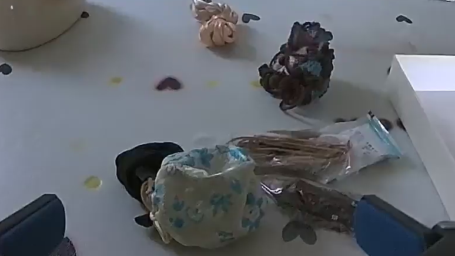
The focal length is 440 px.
Query: Suppose a calibration error shifted a marker from the dark scrunchie at x=296, y=67 to the floral cloth pouch at x=207, y=199. In which direction is the shift, left or right?
Result: left
Query: Is the dark scrunchie at x=296, y=67 closer to the left or right edge of the photo?
Result: right
Query: If the floral cloth pouch at x=207, y=199 is ranked as less distant from the camera than the pink scrunchie at x=216, y=23, is that ranking correct or wrong?
Result: correct
Query: Plotting raw top-origin pixel (x, y) centers on a standard y-up chart, which point sits nearer the chart's bottom, the floral cloth pouch at x=207, y=199 or the pink scrunchie at x=216, y=23?
Result: the pink scrunchie
Query: Moving at the same steady speed straight from the camera, which could the gripper reach first, the floral cloth pouch at x=207, y=199 or the pink scrunchie at x=216, y=23?
Result: the floral cloth pouch
Query: If the picture were flipped upside down, would the floral cloth pouch at x=207, y=199 be below the dark scrunchie at x=296, y=67?
Result: no
